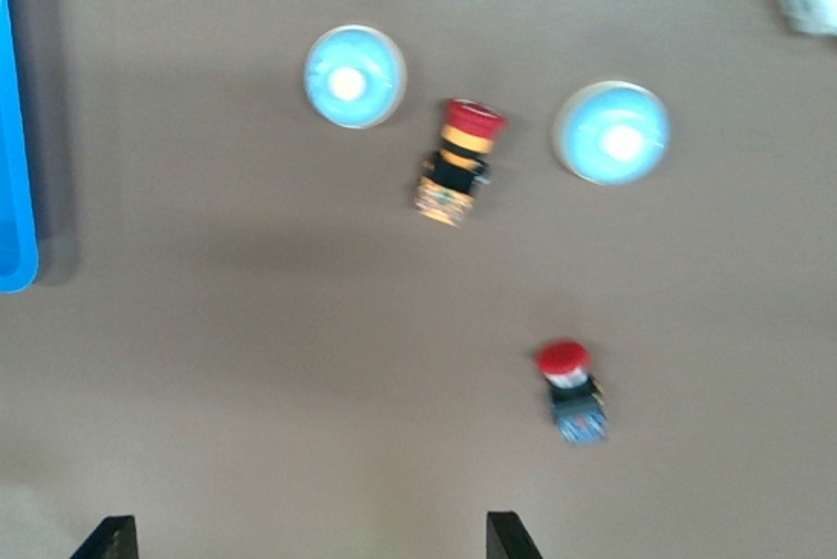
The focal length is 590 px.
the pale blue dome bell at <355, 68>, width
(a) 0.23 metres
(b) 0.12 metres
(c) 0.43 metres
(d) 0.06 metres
(d) 0.06 metres
